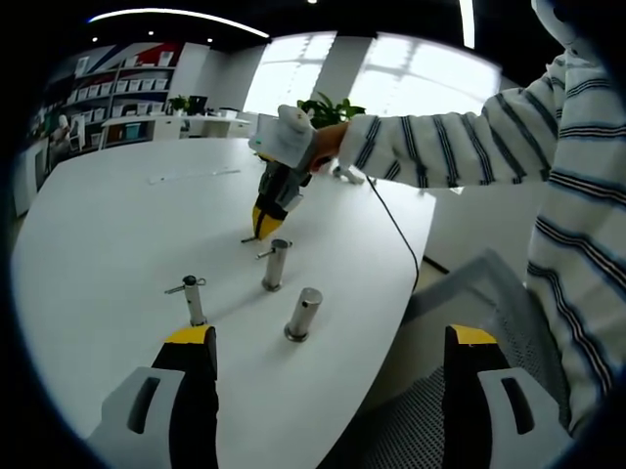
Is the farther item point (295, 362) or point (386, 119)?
point (386, 119)

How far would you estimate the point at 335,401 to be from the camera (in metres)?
0.15

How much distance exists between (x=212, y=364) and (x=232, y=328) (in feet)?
0.42

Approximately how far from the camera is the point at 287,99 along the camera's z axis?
2.86 metres

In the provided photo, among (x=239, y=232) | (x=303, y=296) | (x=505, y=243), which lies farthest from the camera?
(x=505, y=243)

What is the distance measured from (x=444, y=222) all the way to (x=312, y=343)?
7.692 feet

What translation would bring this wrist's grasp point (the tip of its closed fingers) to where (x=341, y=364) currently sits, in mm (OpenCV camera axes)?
(12, 73, 74)

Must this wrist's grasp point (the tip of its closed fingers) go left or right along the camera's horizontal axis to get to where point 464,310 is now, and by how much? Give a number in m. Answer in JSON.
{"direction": "right", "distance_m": 0.193}

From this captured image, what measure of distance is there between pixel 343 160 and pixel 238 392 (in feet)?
1.00

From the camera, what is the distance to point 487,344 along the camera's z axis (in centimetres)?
7.0

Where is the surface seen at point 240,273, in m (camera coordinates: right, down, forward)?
(-0.113, 0.044, 0.252)

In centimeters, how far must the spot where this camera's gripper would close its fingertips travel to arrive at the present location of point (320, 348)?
10.3

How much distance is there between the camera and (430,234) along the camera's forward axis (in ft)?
7.28

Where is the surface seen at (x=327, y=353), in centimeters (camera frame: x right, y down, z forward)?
(0.0, 12.1, 19.8)

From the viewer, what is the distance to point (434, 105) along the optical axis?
5.919ft

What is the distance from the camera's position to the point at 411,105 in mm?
1954

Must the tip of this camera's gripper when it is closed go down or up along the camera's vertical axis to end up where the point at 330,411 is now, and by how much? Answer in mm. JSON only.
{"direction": "down", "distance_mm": 98}

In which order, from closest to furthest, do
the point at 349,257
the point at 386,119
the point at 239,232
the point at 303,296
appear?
1. the point at 303,296
2. the point at 386,119
3. the point at 239,232
4. the point at 349,257

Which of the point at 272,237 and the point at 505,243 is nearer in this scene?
the point at 272,237

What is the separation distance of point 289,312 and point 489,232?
2.43m

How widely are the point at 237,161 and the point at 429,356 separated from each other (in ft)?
2.53

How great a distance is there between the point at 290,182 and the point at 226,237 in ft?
0.44

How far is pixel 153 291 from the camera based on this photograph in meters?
0.17

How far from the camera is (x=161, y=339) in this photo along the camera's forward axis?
0.441 feet

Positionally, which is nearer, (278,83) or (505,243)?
(505,243)

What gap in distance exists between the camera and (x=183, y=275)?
0.21 m

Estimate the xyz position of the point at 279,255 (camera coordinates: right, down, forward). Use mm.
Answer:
(-52, 17, 223)
